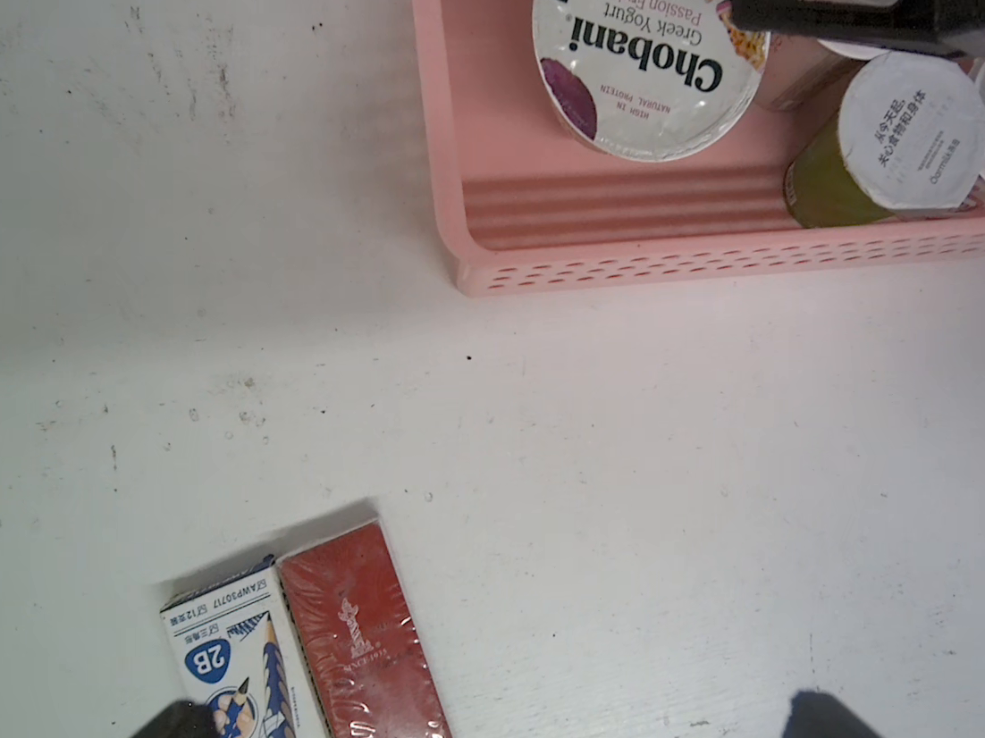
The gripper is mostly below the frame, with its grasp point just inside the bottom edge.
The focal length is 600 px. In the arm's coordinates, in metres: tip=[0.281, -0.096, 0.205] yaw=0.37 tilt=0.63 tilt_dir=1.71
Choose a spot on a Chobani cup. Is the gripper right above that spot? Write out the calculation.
Chobani cup: at (651, 70)
Spot straight below the gripper: (437, 557)
Offset right in the image ≈ 0.076 m
Offset up in the image ≈ 0.186 m
Image right, in the arm's axes = (cos(yaw), sin(yaw)) = (cos(0.37), sin(0.37)) = (0.932, 0.362)
Image up, in the arm's axes = (-sin(yaw), cos(yaw)) = (-0.362, 0.932)
Move = offset right × image right + offset up × image up = 0.076 × (0.932, 0.362) + 0.186 × (-0.362, 0.932) = (0.004, 0.201) m
New position = tip + move = (0.281, -0.096) + (0.004, 0.201) = (0.285, 0.105) m
Length of the move = √(0.004² + 0.201²) = 0.201 m
Lined up (within 0.02 m)? 0.201 ≥ 0.02, so no
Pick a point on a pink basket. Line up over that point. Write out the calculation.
Pink basket: at (555, 215)
Spot straight below the gripper: (437, 557)
Offset right in the image ≈ 0.058 m
Offset up in the image ≈ 0.161 m
Image right, in the arm's axes = (cos(yaw), sin(yaw)) = (cos(0.37), sin(0.37)) = (0.932, 0.362)
Image up, in the arm's axes = (-sin(yaw), cos(yaw)) = (-0.362, 0.932)
Move = offset right × image right + offset up × image up = 0.058 × (0.932, 0.362) + 0.161 × (-0.362, 0.932) = (-0.004, 0.171) m
New position = tip + move = (0.281, -0.096) + (-0.004, 0.171) = (0.277, 0.075) m
Length of the move = √((-0.004)² + 0.171²) = 0.171 m
Already lined up (within 0.02 m)? 0.171 ≥ 0.02, so no
